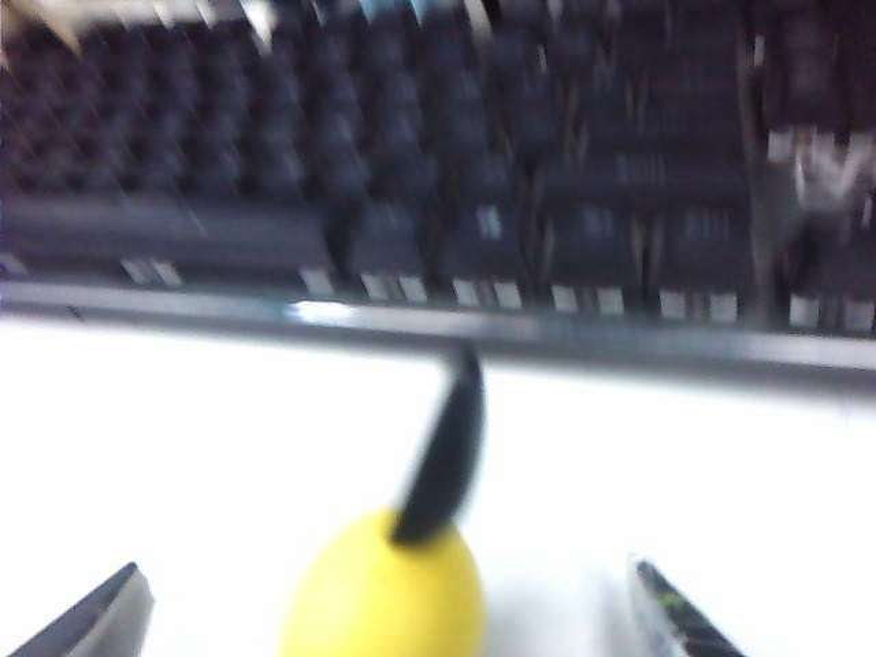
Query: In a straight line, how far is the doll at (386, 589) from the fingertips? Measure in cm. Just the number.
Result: 1.8
